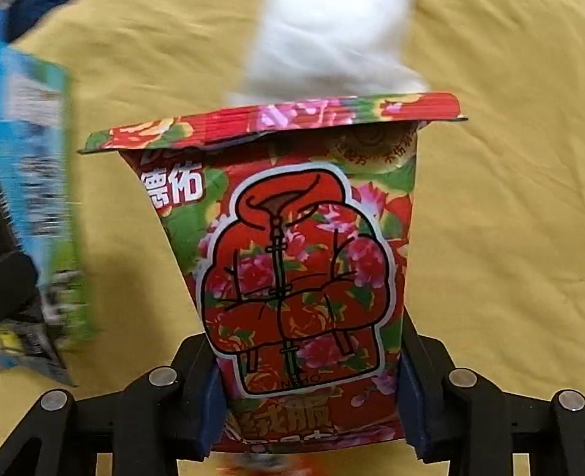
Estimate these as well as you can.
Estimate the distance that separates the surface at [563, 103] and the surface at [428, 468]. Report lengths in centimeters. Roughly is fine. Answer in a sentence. Measured in 3D, the distance from the surface at [563, 103] to the surface at [428, 468] is 26 centimeters.
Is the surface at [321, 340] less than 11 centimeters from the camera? Yes.
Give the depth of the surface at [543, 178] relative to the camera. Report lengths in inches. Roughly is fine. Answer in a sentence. The surface at [543, 178] appears at a camera distance of 7 inches.
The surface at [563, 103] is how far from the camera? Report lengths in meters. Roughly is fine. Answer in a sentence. The distance between the lens and the surface at [563, 103] is 0.18 meters.
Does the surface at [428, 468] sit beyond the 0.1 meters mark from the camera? Yes.
